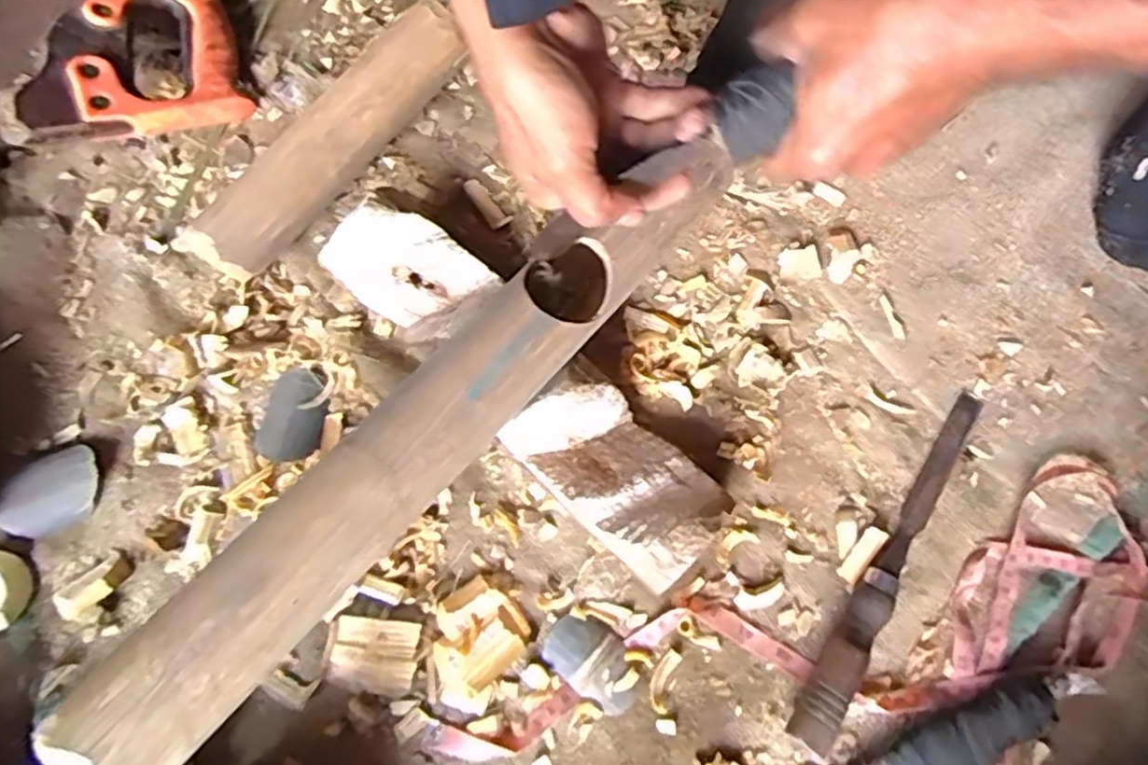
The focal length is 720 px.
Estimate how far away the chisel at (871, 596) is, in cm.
43.6
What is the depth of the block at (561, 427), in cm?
45.5
